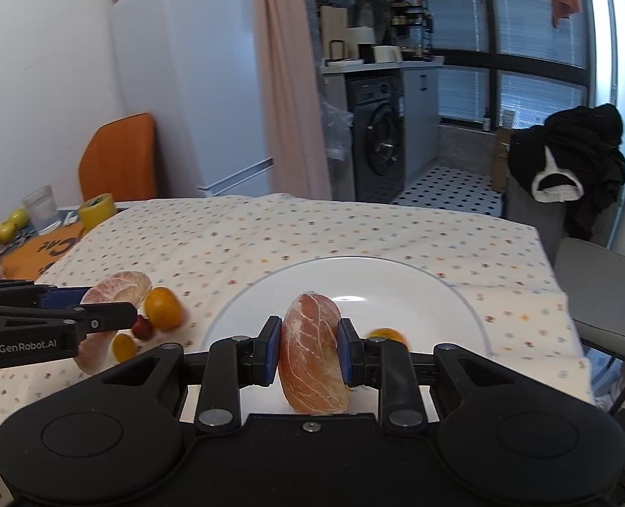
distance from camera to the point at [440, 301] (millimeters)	248
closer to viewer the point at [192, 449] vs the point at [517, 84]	point at [192, 449]
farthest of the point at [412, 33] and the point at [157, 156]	point at [412, 33]
